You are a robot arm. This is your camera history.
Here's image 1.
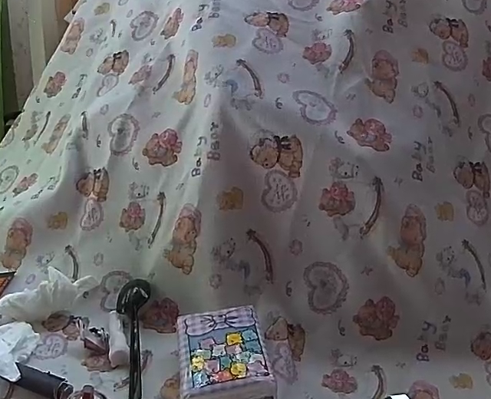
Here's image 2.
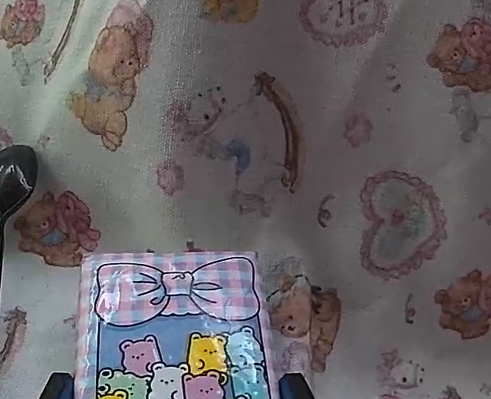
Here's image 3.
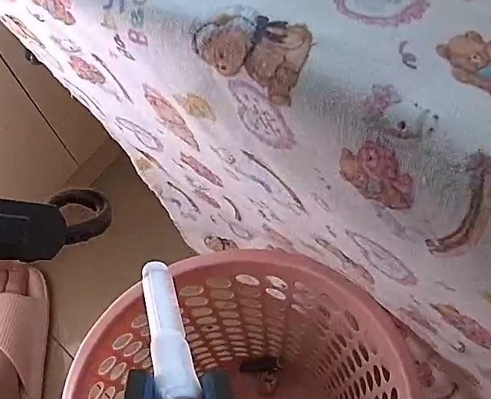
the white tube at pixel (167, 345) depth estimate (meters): 0.13
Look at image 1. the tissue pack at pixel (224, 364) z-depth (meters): 0.26
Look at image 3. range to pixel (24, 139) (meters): 0.47
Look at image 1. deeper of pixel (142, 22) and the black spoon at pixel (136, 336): pixel (142, 22)
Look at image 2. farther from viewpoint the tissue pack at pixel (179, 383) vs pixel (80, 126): pixel (80, 126)
